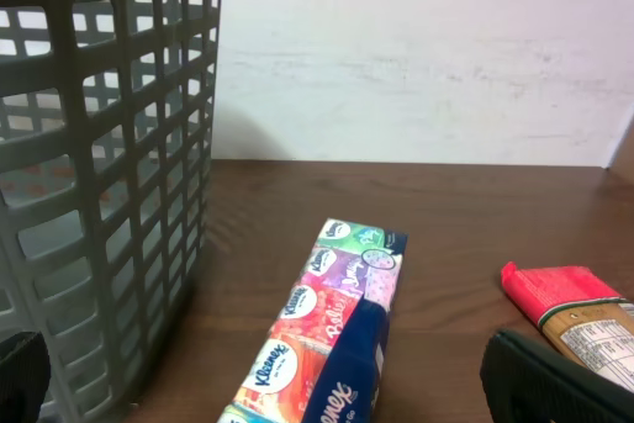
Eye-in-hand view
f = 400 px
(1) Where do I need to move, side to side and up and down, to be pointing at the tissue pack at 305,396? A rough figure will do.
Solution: 1 inch to the right and 4 inches down
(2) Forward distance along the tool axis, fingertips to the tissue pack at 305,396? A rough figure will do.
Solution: roughly 3 inches
